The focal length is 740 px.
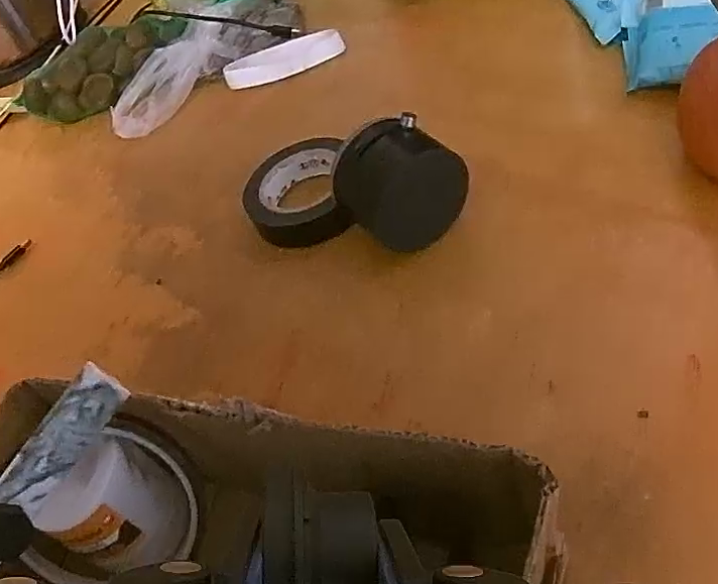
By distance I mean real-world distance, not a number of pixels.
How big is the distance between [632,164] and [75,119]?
0.459 m

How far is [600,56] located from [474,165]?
0.124 meters

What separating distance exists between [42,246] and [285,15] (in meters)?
0.266

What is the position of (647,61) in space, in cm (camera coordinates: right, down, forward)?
(16.7, -13.6, 40.2)

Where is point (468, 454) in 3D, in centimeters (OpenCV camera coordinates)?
(3.4, 4.9, 22.5)

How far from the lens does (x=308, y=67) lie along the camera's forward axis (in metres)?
0.536

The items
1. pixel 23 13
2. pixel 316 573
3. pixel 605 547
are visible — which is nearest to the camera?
pixel 316 573

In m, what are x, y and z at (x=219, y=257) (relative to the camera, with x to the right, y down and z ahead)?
(-0.081, -0.020, 0.434)

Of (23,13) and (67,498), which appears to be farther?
(23,13)

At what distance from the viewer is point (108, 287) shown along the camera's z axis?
451mm

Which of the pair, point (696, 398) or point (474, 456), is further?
point (696, 398)

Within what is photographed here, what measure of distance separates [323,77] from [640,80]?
22.4cm

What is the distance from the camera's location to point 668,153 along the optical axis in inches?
14.90

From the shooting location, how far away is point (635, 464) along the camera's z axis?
28.0cm

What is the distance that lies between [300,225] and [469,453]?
209 mm

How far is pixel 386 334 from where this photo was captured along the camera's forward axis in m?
0.361

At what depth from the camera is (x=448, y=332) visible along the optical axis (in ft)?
1.148

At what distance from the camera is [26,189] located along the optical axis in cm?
57.0

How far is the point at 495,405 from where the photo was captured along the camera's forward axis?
0.317 metres

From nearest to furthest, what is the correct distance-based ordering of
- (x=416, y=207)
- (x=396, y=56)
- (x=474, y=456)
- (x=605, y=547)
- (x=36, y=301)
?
(x=474, y=456) < (x=605, y=547) < (x=416, y=207) < (x=36, y=301) < (x=396, y=56)

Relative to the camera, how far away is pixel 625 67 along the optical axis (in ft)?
1.386

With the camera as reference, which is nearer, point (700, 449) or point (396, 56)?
point (700, 449)

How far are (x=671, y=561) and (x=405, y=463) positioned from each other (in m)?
0.110
